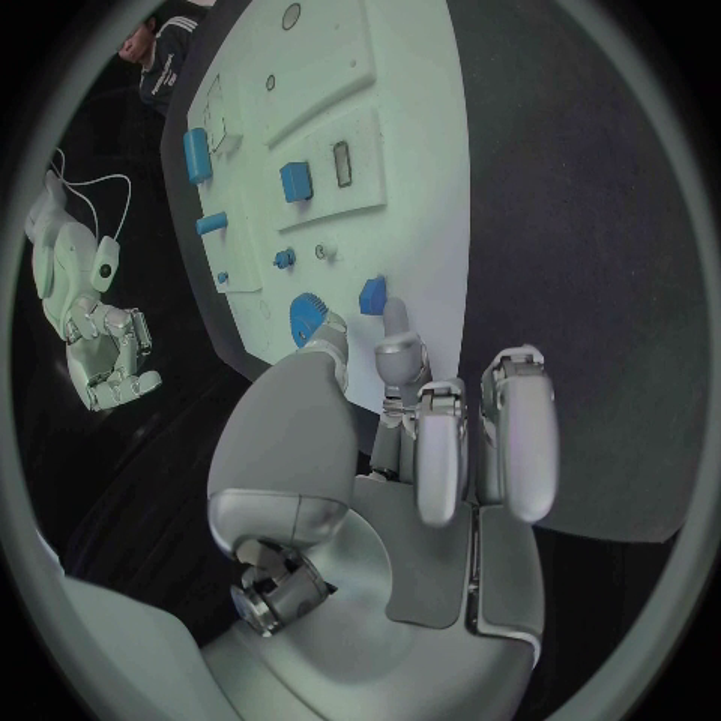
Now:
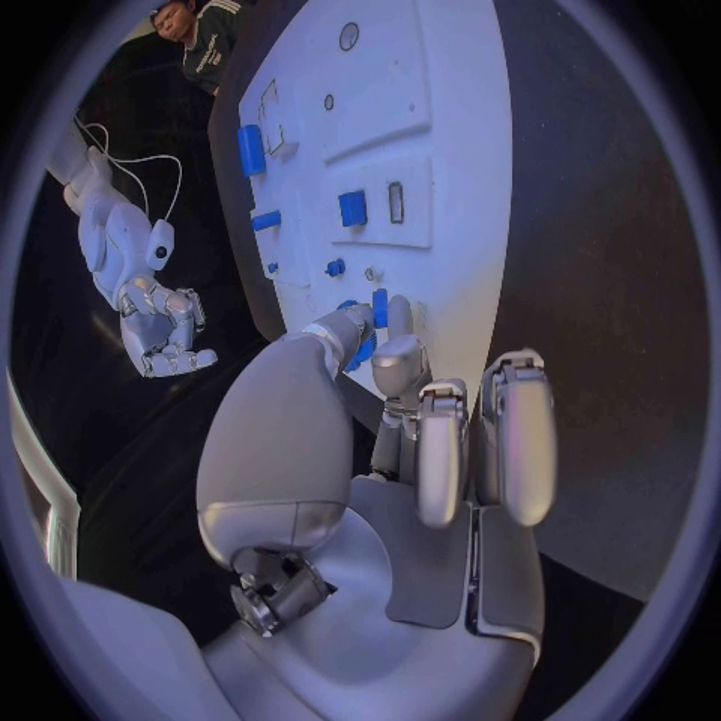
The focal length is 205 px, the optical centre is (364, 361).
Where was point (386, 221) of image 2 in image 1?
[334, 188]
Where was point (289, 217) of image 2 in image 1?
[235, 216]
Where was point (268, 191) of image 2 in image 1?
[214, 195]
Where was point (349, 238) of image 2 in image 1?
[296, 220]
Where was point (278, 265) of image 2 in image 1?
[228, 272]
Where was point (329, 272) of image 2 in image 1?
[278, 263]
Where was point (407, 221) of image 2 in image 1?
[356, 181]
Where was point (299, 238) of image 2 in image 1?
[246, 236]
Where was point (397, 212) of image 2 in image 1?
[344, 174]
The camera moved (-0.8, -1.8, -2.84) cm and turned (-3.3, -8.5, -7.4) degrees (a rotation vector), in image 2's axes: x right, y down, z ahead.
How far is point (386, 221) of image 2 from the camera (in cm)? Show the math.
In image 1: (334, 188)
Lens distortion: too large to triangulate
Depth ≈ 15.0 cm
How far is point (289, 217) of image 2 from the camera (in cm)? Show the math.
In image 1: (235, 216)
Lens distortion: too large to triangulate
Depth ≈ 23.1 cm
